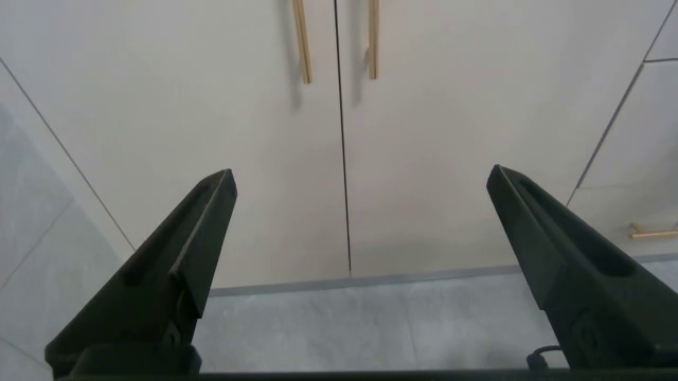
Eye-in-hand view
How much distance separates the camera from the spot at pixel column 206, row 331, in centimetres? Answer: 73.4 cm
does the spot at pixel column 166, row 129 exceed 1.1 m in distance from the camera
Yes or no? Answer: no
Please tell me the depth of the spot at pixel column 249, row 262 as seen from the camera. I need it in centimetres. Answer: 65.5 cm
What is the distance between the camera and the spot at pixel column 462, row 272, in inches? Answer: 32.0 in
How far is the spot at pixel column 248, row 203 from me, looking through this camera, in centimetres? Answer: 55.5 cm
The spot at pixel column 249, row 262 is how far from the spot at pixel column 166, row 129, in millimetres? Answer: 301 mm
